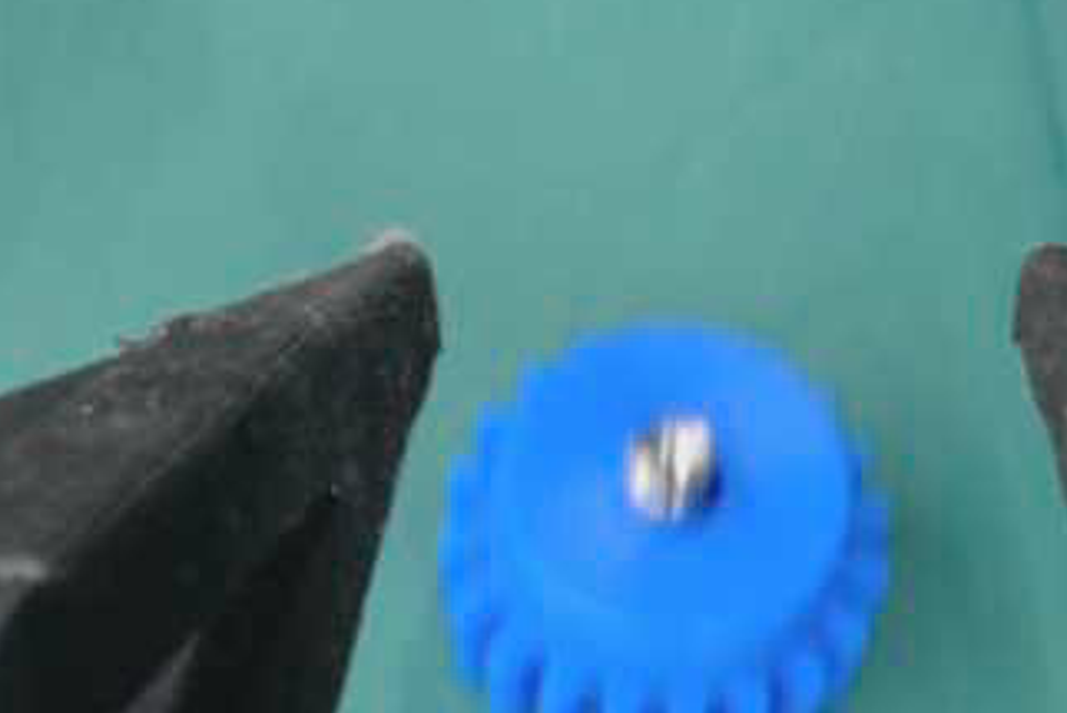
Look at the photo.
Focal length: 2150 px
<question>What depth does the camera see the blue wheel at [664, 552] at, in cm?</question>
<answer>about 29 centimetres</answer>
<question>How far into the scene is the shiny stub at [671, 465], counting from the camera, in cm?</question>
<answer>about 29 centimetres</answer>
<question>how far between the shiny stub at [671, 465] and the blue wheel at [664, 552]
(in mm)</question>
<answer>about 11 millimetres</answer>
